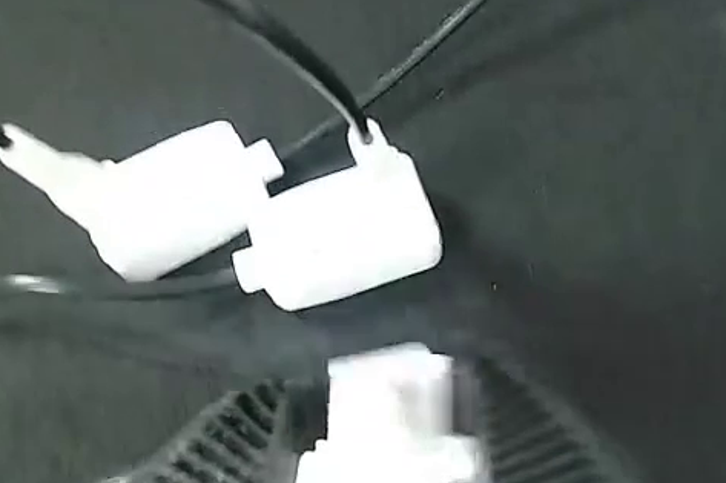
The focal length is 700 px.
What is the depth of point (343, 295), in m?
0.194
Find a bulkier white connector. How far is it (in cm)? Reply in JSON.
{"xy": [154, 210], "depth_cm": 18.9}
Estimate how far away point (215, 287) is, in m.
0.203
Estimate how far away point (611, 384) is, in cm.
17.9
